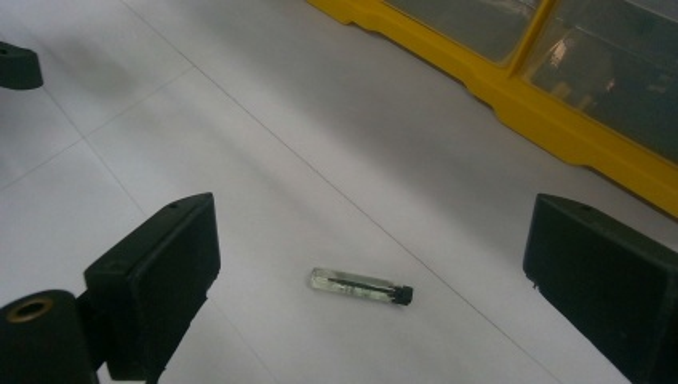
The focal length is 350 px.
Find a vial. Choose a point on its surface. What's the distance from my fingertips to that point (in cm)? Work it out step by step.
Where the fingertips would meet: pixel (365, 211), depth ≈ 11.2 cm
Vial: pixel (330, 280), depth ≈ 18.1 cm
Forward = object depth - fingertip depth = 18.1 - 11.2 = 6.9 cm
Right of the fingertips ≈ -1.3 cm
Down from the fingertips ≈ 4.0 cm
Straight-line distance = √(forward² + right² + down²) = √(6.9² + (-1.3)² + 4.0²) = 8.1 cm
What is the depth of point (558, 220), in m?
0.08
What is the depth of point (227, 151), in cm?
22.8
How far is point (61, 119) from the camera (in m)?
0.24
